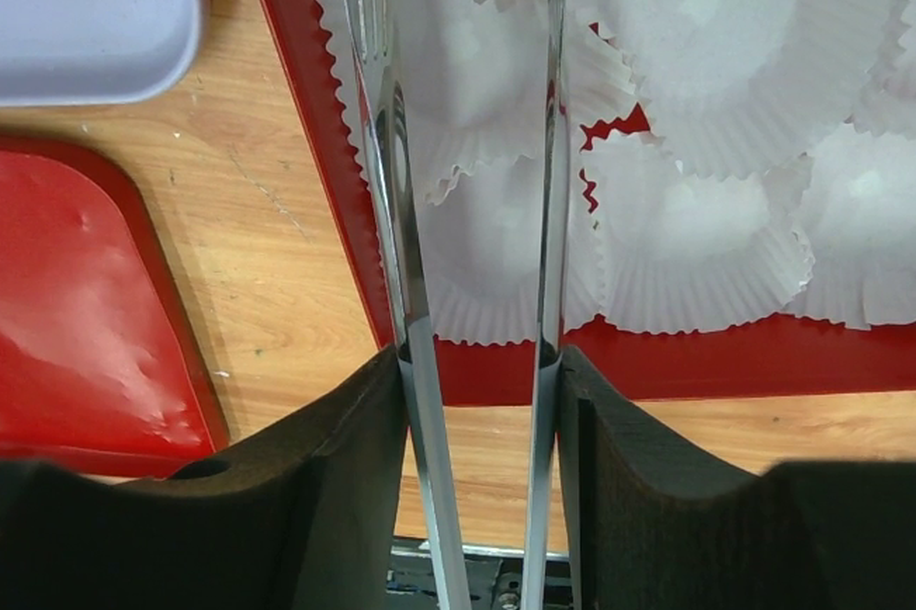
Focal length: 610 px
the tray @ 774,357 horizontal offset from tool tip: 3.5in to the right.
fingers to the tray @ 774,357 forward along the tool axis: 0.8in.
